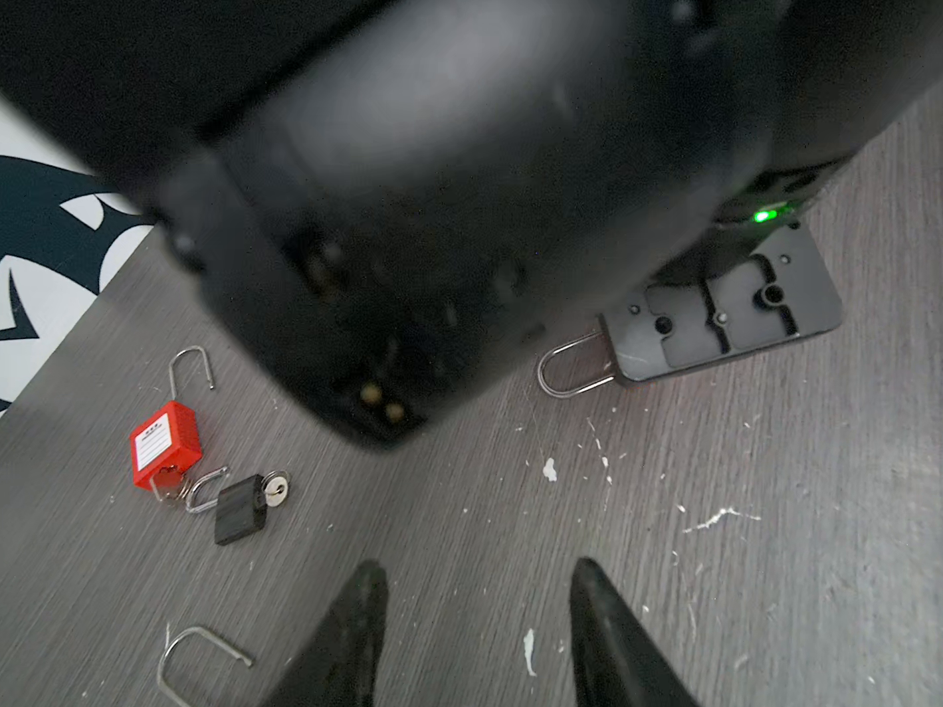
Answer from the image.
Query: A curtain is raised over the photo from its bottom edge. Which of the long-shackled padlock at x=224, y=644 or the red padlock at x=166, y=451 gets covered first?
Result: The long-shackled padlock
Query: Suppose the long-shackled padlock at x=224, y=644 was the goal and the gripper had been traveling to the left as the camera sees it. Has it overshot or stopped short?
Result: Stopped short
Query: Which half of the picture (left or right) would you mask so that the long-shackled padlock at x=224, y=644 disappears?
Result: Left
Query: Pushing the red padlock at x=166, y=451 leftward: does that bring it nearer the image centre?
Result: No
